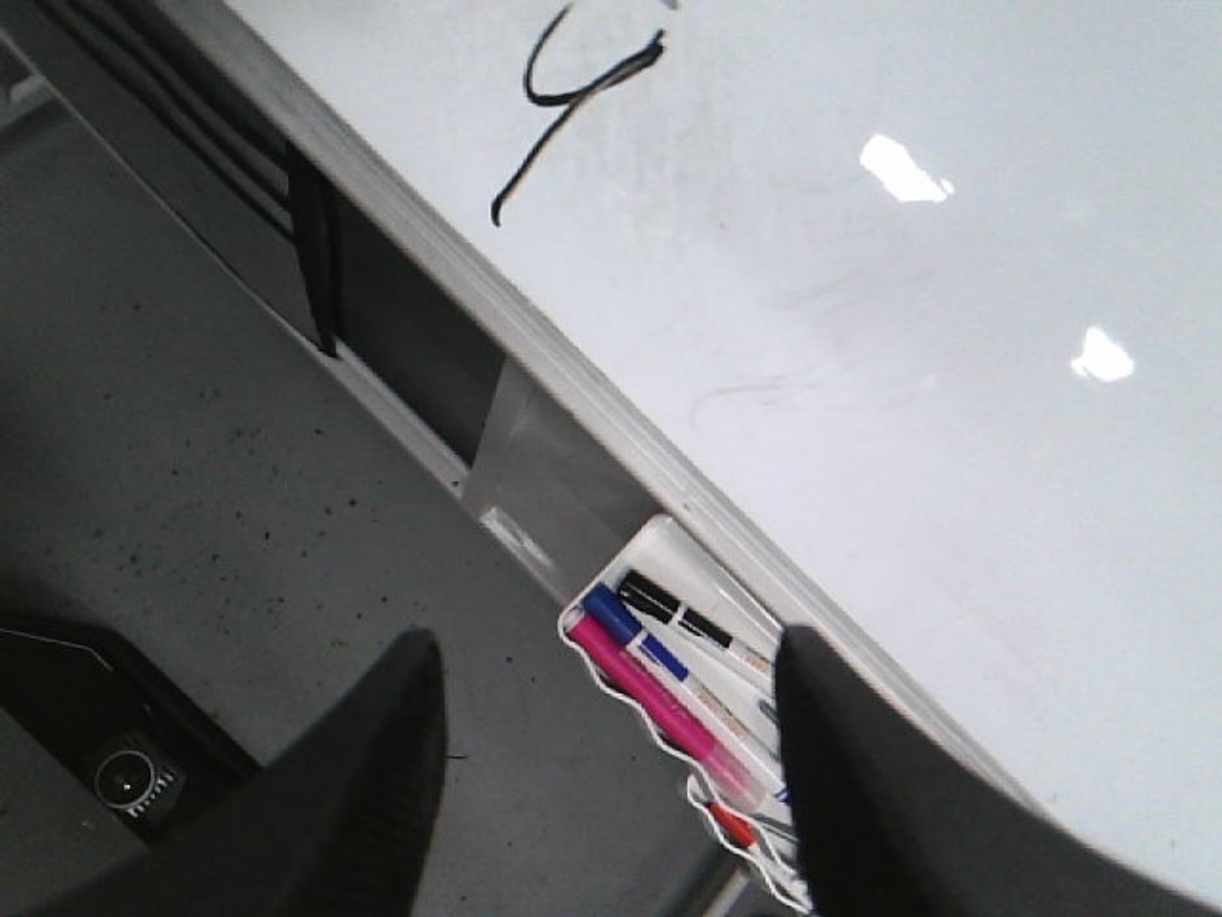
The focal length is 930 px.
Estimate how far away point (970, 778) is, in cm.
8.3
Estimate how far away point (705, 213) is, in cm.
30.6
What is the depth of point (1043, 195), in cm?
26.7
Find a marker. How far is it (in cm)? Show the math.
Position in the image: (684, 730)
Opposite edges: (568, 613), (757, 805)
Span in pixels = √((757 − 568)² + (805 − 613)²) = 269 px
Real span ≈ 13.3 cm
Distance from the camera = focal length × real span ÷ span in pixels = 930 × 13.3 ÷ 269 = 46.0 cm
